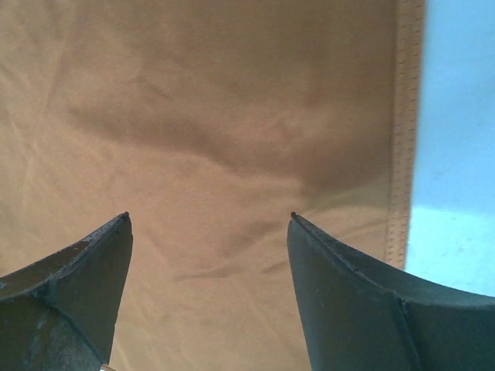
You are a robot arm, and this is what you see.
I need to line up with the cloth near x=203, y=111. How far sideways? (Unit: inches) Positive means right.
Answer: -0.1
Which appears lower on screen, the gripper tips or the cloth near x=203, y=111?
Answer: the gripper tips
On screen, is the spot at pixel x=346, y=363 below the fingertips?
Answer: yes
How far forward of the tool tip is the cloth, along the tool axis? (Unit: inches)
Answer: 1.9
